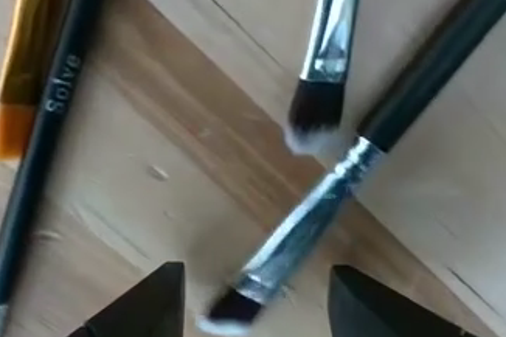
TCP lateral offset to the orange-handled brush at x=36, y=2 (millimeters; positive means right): -42
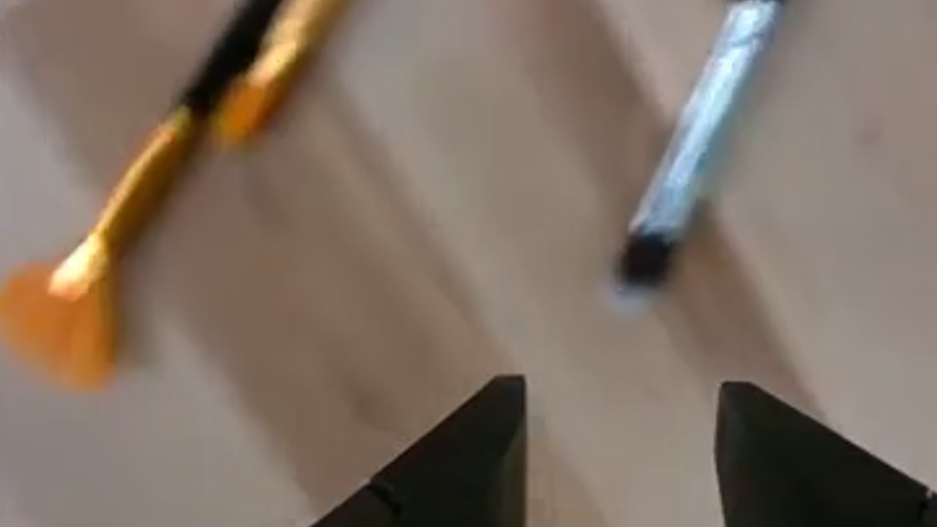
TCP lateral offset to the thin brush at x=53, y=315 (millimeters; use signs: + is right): -93
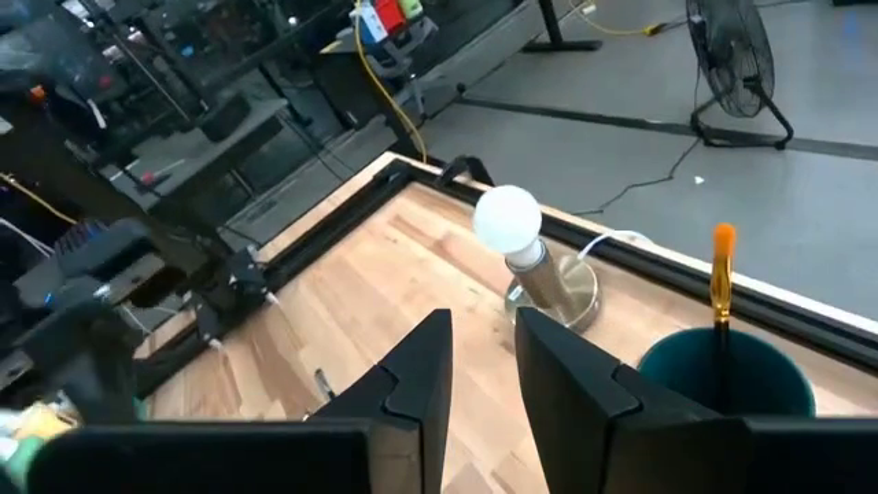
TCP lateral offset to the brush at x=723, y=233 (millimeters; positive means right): 136
